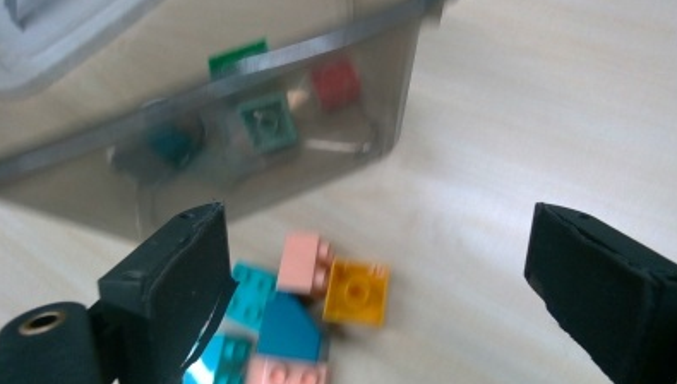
how much behind point (43, 191) is the orange brick at (355, 292)
I need it in centimetres. Tell me briefly. by 4.6 centimetres
quick q: point (29, 112) under 71 centimetres from the cam? Yes.
Which is further into the scene, point (302, 343) or point (305, 155)? Tell me briefly. Point (305, 155) is more distant.
Measure how far the orange brick at (355, 292) and point (43, 191) are from each other. I need it in centimetres. Tell me briefly. approx 15.1 centimetres
How far do you reckon point (305, 155) is from point (302, 343)? I need it in centimetres. Tell me briefly. About 10.1 centimetres, straight-line.
Which object lies further away from the lens, point (324, 81) or point (496, 45)? Tell me briefly. Point (496, 45), by depth.
Estimate depth: point (448, 357). I need it in centimetres. Tell me briefly. Looks like 20.0 centimetres.
